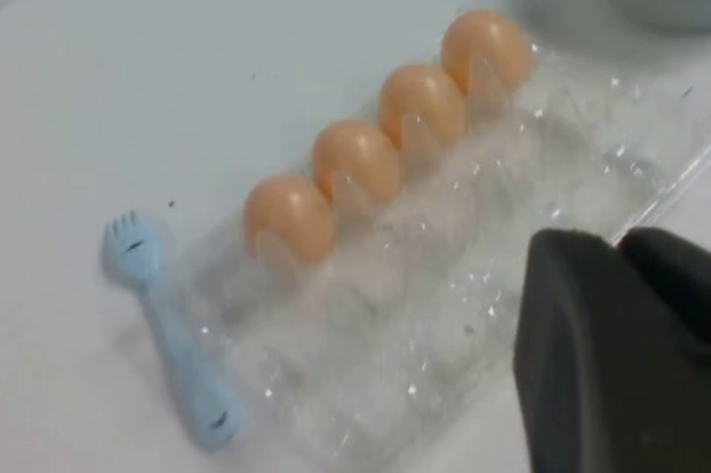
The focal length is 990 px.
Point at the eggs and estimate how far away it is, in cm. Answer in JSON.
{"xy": [356, 162], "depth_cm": 49.4}
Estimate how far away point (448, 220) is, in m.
0.50
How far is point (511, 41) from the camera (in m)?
0.54
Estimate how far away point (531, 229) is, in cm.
48.8
